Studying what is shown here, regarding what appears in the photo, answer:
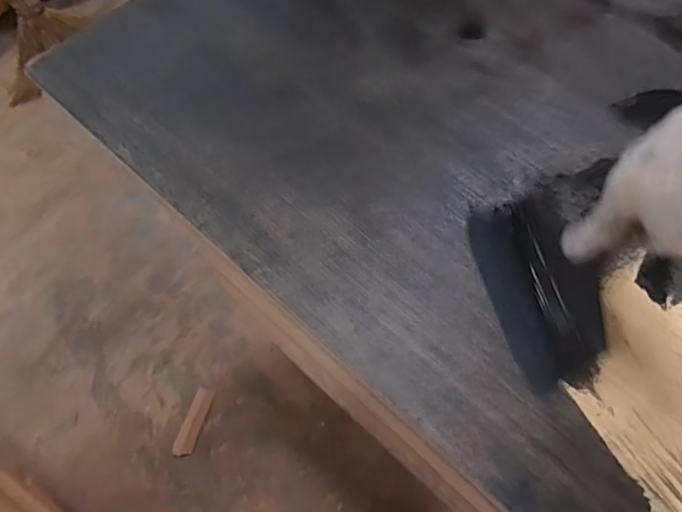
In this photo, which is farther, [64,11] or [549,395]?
[64,11]

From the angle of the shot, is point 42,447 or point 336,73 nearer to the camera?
point 336,73

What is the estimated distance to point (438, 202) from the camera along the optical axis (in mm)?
550

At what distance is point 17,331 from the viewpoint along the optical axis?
1565 millimetres

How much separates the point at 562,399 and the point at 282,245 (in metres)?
0.30

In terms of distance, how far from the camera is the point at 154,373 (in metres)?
1.47

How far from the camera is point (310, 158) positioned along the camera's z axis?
1.921ft

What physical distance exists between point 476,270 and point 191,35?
0.45 meters

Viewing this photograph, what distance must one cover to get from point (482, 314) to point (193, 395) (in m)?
1.12

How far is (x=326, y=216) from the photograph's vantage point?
0.56 m

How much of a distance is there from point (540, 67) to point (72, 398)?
139.0cm

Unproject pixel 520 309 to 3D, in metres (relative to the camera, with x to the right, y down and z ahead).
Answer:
(0.166, 0.049, 0.478)

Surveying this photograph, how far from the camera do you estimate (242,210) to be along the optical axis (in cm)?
56.9

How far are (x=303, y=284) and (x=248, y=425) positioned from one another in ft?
3.18

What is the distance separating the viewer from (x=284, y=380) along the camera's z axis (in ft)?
4.67

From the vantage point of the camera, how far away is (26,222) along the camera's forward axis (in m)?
1.68

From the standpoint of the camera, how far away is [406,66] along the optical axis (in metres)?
0.62

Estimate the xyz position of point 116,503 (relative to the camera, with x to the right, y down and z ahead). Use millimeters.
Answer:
(-526, 591, 1311)

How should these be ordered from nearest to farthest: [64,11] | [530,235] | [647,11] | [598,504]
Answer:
[598,504]
[530,235]
[647,11]
[64,11]

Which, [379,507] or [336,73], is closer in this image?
[336,73]

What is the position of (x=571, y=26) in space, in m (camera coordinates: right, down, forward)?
(0.277, -0.273, 0.628)

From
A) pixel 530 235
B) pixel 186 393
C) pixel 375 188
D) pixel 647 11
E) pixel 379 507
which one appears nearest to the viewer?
pixel 530 235

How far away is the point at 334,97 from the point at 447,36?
0.524 ft
